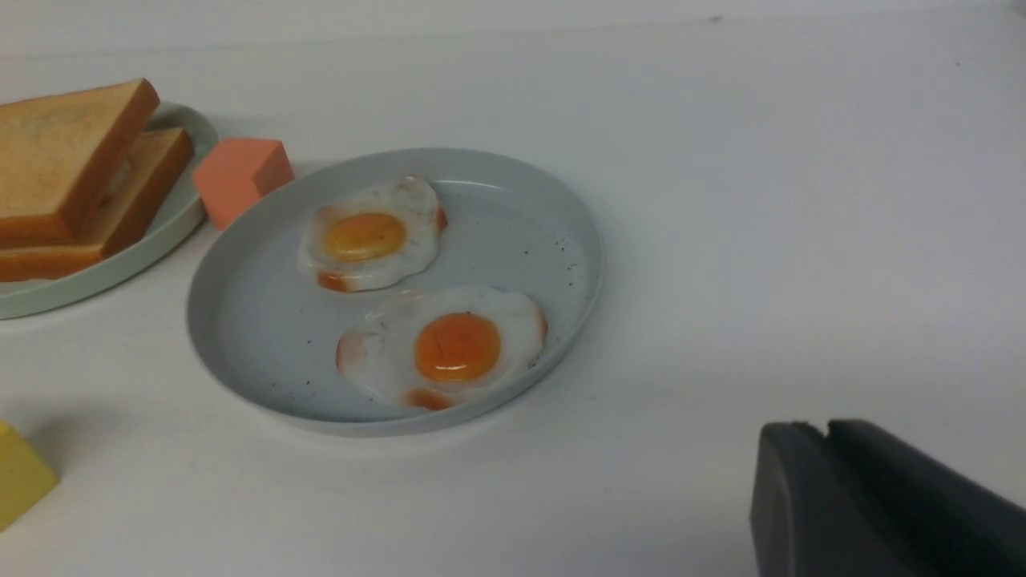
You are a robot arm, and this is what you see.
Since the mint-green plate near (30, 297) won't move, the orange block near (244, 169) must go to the left in the image to meet it.
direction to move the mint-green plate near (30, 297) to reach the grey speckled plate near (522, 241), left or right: right
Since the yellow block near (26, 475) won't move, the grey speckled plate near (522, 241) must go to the left in the image to meet it.
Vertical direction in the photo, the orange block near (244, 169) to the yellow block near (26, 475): down.
